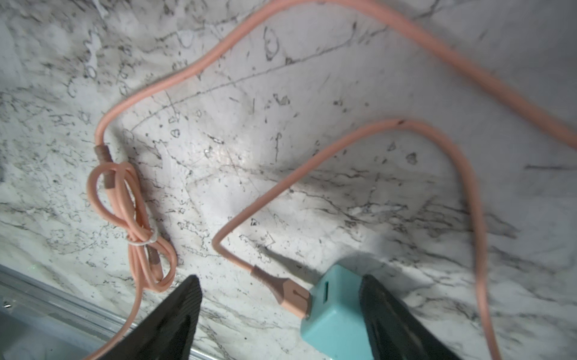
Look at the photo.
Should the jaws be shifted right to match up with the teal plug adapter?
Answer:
Yes
